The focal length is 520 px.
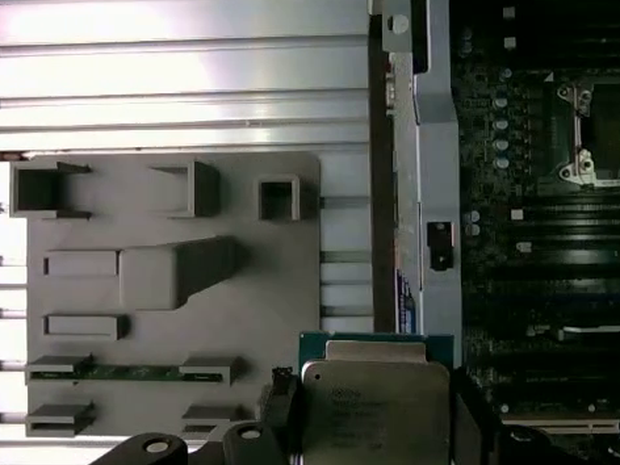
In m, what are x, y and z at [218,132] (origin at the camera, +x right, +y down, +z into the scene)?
(-0.067, -0.074, 0.387)

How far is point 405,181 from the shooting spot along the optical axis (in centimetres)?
27.1

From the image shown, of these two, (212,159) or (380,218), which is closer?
(380,218)

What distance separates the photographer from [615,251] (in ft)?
1.121

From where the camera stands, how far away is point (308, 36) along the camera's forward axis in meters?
0.377

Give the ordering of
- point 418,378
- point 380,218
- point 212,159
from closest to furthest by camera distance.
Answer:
point 418,378 → point 380,218 → point 212,159

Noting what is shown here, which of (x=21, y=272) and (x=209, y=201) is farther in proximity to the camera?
(x=21, y=272)

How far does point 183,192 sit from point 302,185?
0.087 m

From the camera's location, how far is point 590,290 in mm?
345

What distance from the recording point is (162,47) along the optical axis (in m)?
0.390

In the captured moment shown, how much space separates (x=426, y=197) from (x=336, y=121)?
18.5 cm

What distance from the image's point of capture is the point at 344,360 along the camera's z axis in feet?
0.494

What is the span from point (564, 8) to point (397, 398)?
315 millimetres

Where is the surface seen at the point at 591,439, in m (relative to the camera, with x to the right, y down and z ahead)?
(0.190, 0.140, 0.342)

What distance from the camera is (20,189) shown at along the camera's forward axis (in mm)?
360

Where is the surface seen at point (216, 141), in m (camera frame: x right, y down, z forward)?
(-0.069, -0.068, 0.388)

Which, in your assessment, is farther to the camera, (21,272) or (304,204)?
(21,272)

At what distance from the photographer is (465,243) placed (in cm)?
35.3

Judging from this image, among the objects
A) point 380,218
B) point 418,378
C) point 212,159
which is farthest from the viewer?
point 212,159

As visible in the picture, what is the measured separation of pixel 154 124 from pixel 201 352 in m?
0.173

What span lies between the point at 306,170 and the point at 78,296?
0.627 feet

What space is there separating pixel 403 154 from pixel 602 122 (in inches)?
6.50

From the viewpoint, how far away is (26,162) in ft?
1.173
